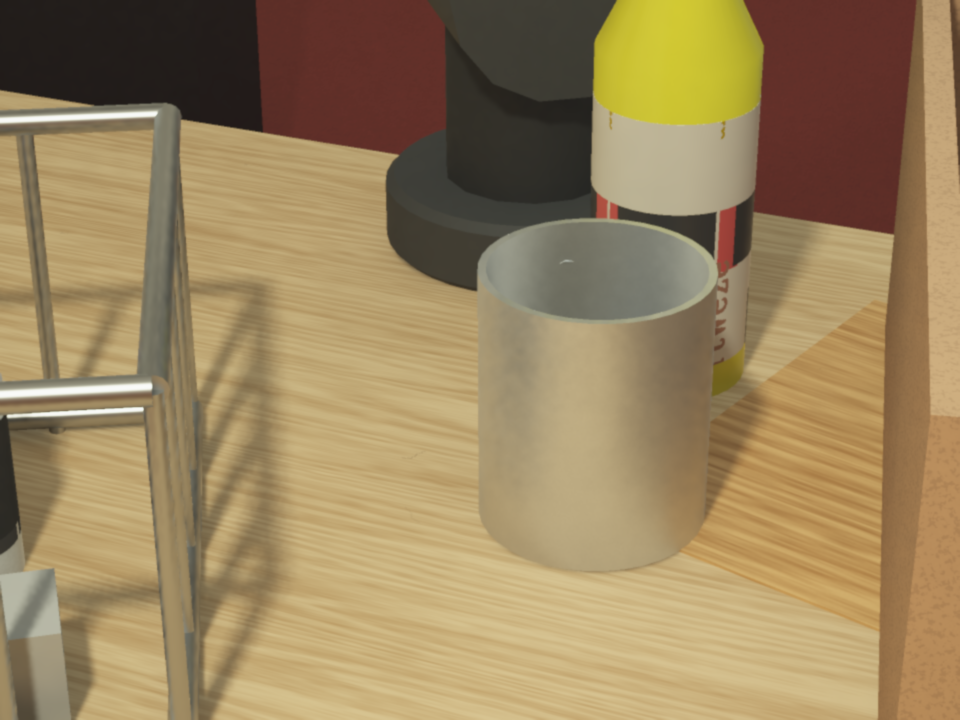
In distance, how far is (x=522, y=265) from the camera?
0.804 metres

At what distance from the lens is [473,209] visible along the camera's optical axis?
97.8cm

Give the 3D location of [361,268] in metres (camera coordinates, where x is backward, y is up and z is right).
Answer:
(-1.005, 0.043, -0.055)

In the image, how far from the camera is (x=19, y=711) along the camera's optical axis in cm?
69.7

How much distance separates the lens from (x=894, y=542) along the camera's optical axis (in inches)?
27.04

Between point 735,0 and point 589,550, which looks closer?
point 589,550

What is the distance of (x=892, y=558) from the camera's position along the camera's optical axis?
692 mm

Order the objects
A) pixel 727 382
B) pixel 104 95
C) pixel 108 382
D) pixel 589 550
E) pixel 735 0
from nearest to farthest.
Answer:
pixel 108 382 < pixel 589 550 < pixel 735 0 < pixel 727 382 < pixel 104 95

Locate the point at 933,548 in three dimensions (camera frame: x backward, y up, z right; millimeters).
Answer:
(-559, -49, 117)

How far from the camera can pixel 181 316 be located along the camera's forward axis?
2.606 ft

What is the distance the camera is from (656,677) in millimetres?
728

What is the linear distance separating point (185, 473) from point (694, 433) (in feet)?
0.597

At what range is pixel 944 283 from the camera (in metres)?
0.605

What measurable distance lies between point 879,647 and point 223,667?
223mm

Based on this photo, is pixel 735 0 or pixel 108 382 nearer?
pixel 108 382

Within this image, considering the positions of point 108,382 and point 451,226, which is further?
point 451,226

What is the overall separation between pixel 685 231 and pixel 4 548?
290 mm

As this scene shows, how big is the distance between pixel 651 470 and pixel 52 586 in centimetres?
21.2

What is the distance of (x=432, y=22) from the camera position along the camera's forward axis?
369.7 cm

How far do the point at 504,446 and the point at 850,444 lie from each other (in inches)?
6.39

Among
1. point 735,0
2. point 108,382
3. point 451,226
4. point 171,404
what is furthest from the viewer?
point 451,226

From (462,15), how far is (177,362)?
0.244m

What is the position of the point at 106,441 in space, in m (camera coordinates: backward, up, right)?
(-0.867, -0.033, -0.150)
